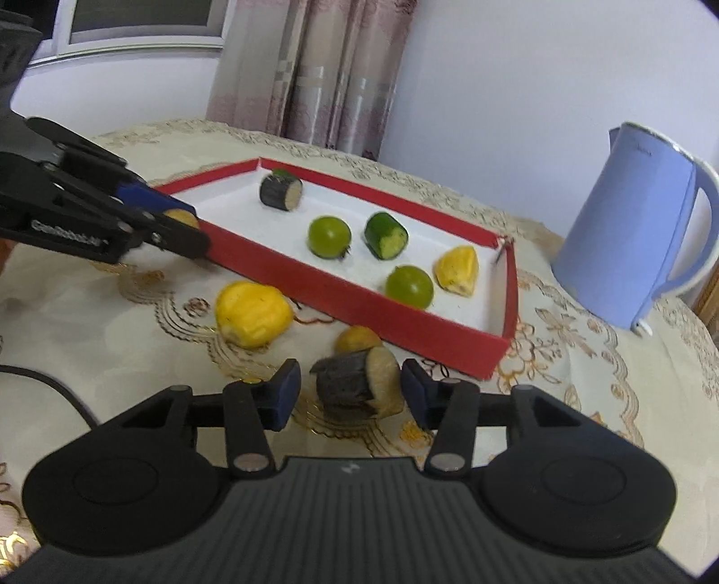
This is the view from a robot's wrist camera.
Q1. Going by depth from the camera, is the dark-skinned cut chunk at pixel <355, 387> the nearer one relative to the spot at <277, 30>? Answer yes or no.
A1. yes

Q2. Distance from camera: which is greater, the spot at <276, 212> or the spot at <367, 417>?
A2. I'd go with the spot at <276, 212>.

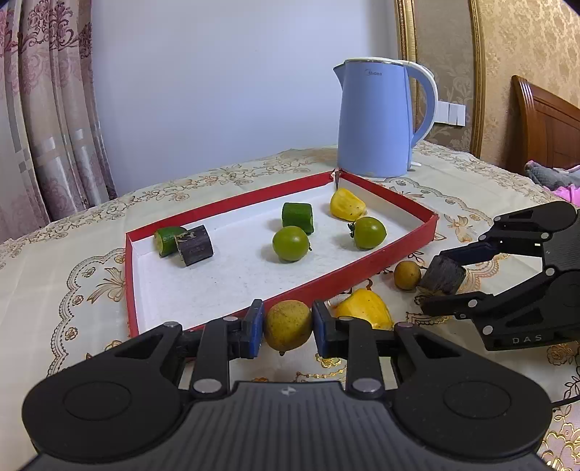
Q3. Going by depth from the camera, is the blue kettle at pixel <375, 120> the nearer one relative to the round yellowish fruit at pixel <287, 325>? Answer yes or no.
A3. no

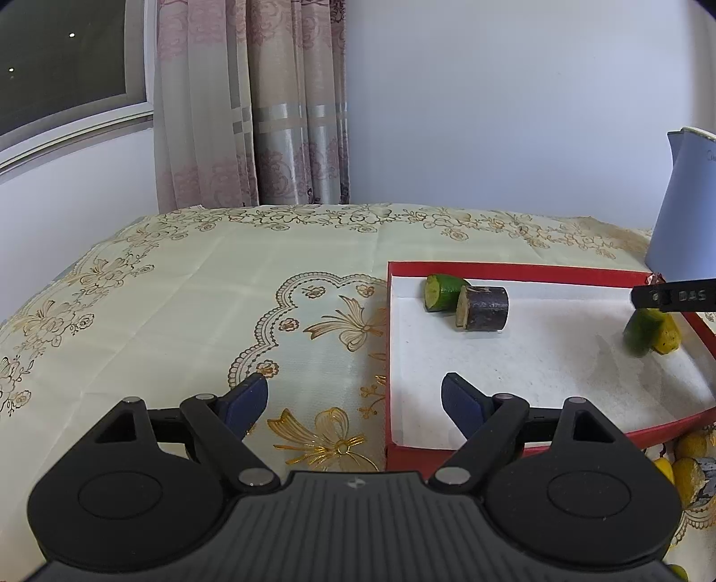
Q4. Going by depth from the camera, is the spot at <138, 146> the nearer one relative to the green chunk at pixel <640, 331>? Answer yes or no.
A4. no

